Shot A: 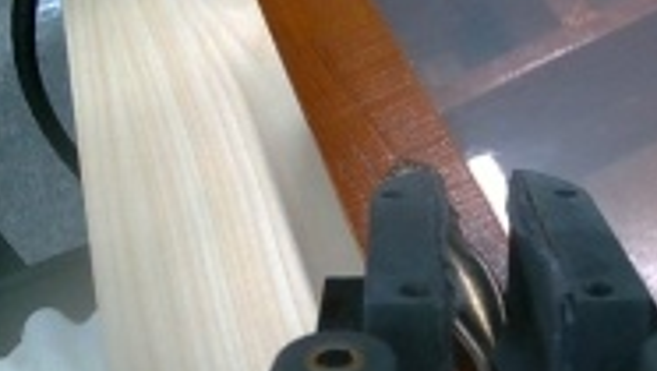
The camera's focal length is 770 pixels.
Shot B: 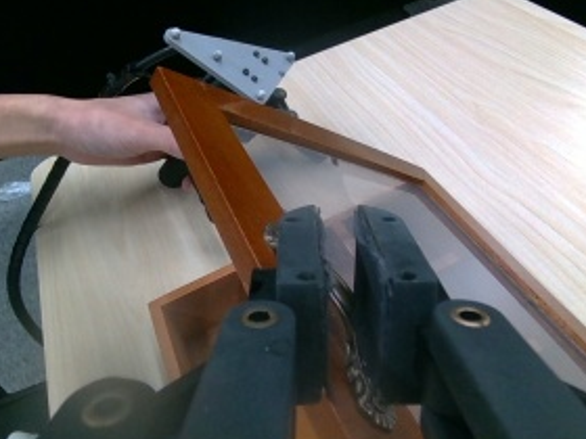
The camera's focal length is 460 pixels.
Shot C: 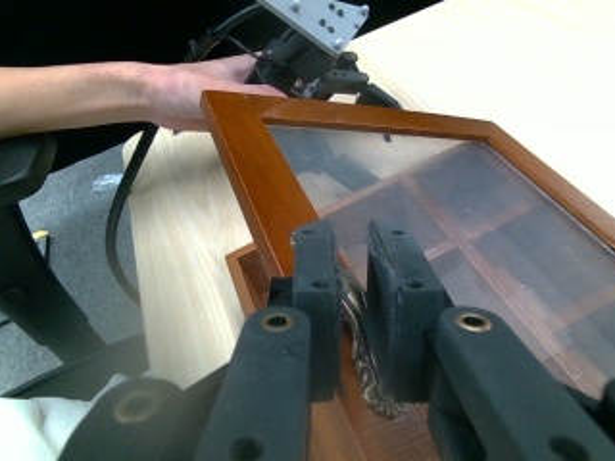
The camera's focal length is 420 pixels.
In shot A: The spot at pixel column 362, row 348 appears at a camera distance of seventy-three millimetres.
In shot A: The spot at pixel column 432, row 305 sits seventy-eight millimetres from the camera.
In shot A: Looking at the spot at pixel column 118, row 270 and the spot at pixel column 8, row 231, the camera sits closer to the spot at pixel column 118, row 270.
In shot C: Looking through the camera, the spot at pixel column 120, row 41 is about nine hundred sixty-seven millimetres away.
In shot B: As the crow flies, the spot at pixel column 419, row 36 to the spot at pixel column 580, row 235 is three hundred five millimetres.
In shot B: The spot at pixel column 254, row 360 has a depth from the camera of sixty-two millimetres.
